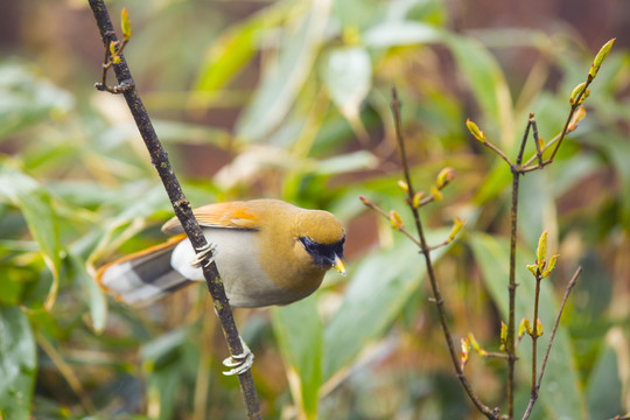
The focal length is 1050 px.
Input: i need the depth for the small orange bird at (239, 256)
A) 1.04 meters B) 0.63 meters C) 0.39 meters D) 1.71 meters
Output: B) 0.63 meters
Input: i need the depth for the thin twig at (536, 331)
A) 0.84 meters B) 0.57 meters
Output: B) 0.57 meters
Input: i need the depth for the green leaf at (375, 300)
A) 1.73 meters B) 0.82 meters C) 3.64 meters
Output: B) 0.82 meters
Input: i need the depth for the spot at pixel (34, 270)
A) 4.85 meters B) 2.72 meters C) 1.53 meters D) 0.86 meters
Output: D) 0.86 meters
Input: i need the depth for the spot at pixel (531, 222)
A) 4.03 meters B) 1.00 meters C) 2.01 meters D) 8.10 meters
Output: B) 1.00 meters
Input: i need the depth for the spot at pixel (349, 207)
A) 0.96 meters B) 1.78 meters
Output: A) 0.96 meters
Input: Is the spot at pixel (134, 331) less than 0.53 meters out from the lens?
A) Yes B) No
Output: B) No
